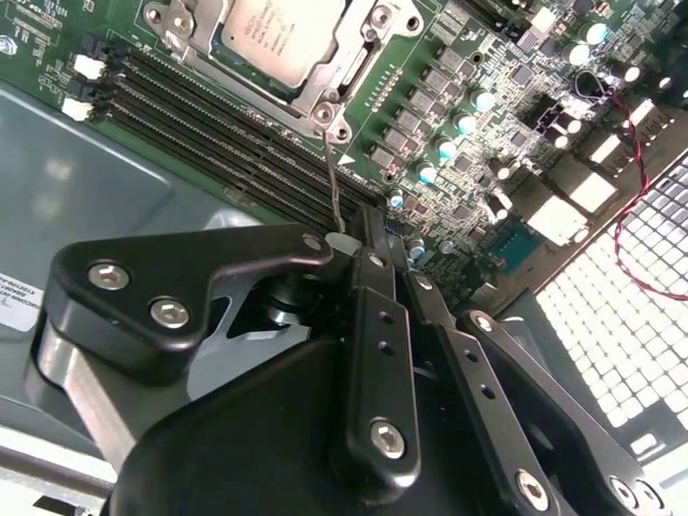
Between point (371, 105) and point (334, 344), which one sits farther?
point (371, 105)

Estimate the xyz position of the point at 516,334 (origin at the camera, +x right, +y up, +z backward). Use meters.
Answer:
(0.080, -0.036, -0.195)

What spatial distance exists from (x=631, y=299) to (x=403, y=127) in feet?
0.384

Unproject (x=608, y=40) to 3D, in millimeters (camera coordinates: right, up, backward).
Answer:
(114, 93, -181)

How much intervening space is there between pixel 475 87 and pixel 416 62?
0.097 ft

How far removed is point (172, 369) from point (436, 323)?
64mm

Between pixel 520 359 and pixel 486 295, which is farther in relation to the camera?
pixel 486 295

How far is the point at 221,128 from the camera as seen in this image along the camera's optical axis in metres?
0.201

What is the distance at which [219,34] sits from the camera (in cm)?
17.8

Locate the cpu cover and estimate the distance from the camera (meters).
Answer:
(360, 48), 0.180 meters

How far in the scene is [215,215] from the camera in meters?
0.218

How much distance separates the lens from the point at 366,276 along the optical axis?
0.111 meters

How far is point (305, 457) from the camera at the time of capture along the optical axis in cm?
6.3

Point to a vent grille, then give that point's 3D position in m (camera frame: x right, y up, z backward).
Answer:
[634,302], at (0.110, -0.018, -0.158)

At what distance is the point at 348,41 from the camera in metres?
0.177

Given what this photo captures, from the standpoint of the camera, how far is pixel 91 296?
0.067m

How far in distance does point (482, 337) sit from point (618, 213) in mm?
117

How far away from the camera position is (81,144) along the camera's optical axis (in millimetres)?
202

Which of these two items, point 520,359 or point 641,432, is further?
point 641,432

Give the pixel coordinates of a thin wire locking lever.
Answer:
(334, 183)
